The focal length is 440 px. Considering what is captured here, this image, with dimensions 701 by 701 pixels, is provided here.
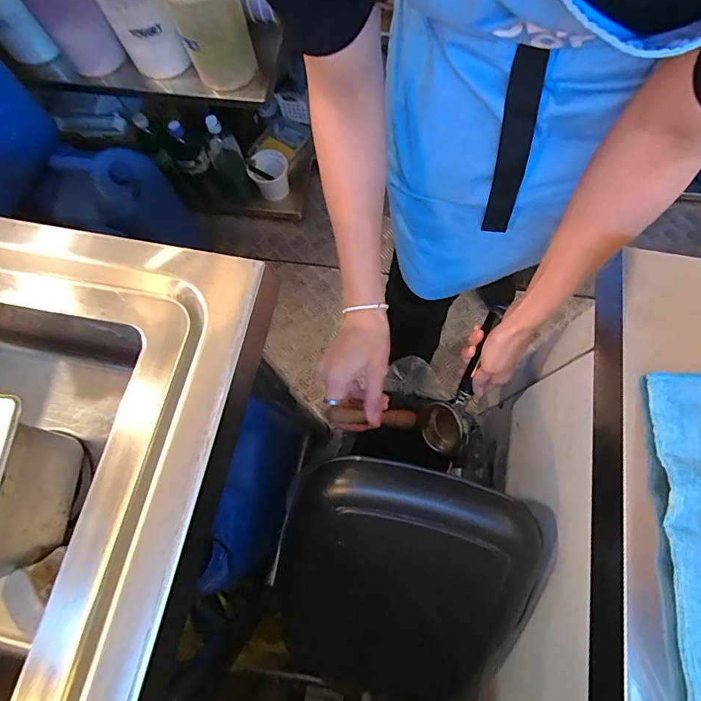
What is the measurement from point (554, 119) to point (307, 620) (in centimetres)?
94.2

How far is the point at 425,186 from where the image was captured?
1.724 feet

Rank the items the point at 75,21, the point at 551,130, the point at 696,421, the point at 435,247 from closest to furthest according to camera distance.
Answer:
the point at 696,421
the point at 551,130
the point at 435,247
the point at 75,21

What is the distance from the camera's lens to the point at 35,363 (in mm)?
564

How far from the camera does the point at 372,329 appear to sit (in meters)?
0.46

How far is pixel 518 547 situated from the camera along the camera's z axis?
0.38 meters

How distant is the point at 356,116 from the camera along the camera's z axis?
0.40 m

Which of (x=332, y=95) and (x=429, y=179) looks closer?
(x=332, y=95)

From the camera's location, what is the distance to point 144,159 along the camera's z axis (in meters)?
0.92

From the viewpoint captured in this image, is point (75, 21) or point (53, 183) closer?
point (75, 21)

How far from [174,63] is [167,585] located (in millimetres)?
932

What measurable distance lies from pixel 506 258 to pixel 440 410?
0.24 m

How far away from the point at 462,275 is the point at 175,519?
48.5 centimetres

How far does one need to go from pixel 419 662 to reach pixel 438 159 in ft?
2.60

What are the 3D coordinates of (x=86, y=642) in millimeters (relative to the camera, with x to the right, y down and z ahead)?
(-159, 176, 286)

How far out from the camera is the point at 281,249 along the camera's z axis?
125.9 centimetres

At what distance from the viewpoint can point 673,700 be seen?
0.27 m

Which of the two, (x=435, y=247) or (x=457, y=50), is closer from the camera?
(x=457, y=50)

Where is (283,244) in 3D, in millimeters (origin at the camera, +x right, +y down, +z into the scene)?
(-191, -312, 1263)

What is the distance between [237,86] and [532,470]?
864 millimetres

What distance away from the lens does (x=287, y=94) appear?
1.25m

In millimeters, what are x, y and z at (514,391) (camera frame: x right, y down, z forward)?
(250, 60, 650)

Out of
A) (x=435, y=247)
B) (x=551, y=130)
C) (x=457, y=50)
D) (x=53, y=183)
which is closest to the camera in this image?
(x=457, y=50)
